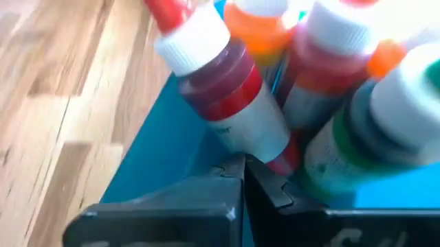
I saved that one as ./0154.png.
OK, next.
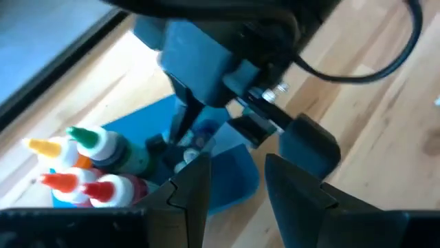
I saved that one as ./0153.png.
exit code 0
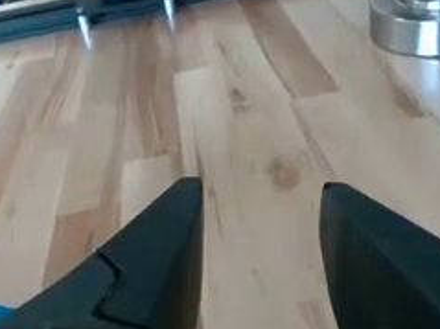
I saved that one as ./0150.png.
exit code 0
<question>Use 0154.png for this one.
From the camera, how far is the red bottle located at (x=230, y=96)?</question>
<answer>around 90 mm</answer>
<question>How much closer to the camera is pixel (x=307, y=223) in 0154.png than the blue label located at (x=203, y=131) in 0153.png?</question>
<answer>214 mm</answer>
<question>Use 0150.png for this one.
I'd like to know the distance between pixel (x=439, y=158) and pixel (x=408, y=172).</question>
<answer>around 24 mm</answer>
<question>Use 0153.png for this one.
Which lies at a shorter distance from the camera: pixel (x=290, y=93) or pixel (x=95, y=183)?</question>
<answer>pixel (x=95, y=183)</answer>
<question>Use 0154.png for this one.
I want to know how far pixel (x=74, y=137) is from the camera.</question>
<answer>around 160 mm</answer>
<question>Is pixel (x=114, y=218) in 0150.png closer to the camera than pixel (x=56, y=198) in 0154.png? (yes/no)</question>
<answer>no</answer>
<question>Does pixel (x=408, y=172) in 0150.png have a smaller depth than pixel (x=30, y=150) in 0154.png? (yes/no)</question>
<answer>no</answer>
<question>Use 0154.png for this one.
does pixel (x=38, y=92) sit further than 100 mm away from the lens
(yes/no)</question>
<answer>yes</answer>
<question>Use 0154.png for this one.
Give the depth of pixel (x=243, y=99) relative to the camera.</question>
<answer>around 92 mm</answer>
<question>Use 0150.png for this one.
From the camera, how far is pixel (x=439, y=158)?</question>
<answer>around 383 mm</answer>
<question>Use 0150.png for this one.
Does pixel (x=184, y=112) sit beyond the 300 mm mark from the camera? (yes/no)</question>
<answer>yes</answer>
